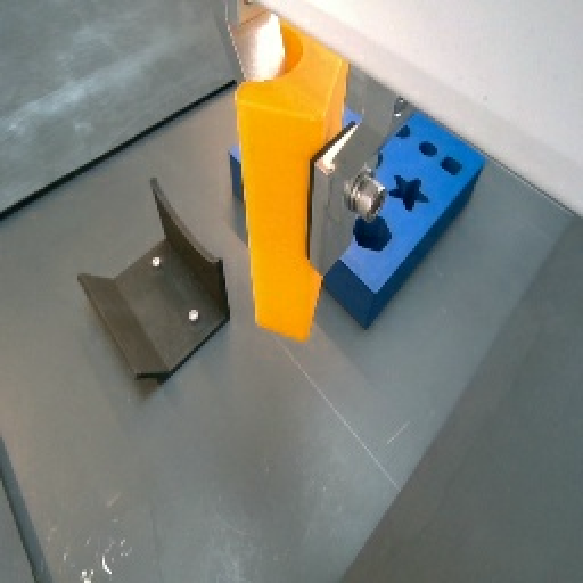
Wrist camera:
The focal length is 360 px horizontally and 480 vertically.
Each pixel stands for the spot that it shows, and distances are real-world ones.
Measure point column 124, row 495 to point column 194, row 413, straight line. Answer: Somewhere around 7.7 cm.
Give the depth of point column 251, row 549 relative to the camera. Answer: Maybe 28.7 cm.
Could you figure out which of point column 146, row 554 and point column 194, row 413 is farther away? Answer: Point column 194, row 413 is more distant.
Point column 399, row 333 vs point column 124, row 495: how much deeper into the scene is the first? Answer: Around 7.7 cm deeper.
